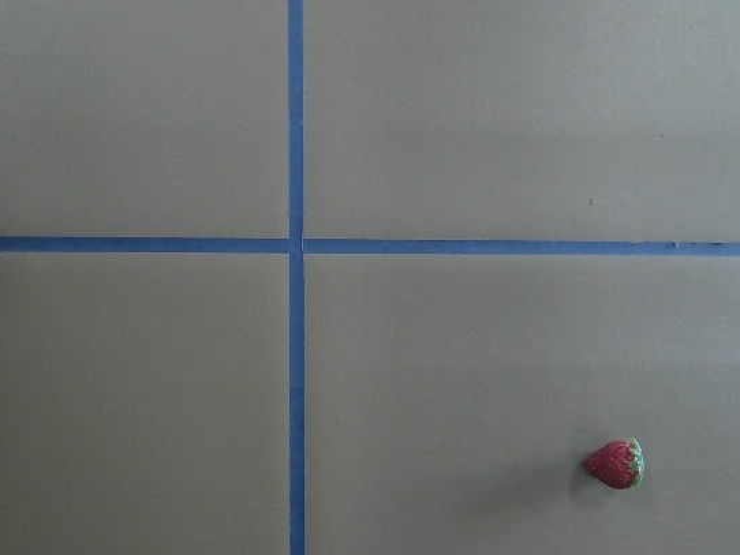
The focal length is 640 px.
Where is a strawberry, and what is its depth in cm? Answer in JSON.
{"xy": [616, 464], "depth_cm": 41.0}
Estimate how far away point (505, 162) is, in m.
0.442
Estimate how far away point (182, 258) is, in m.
0.420
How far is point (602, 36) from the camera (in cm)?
45.3
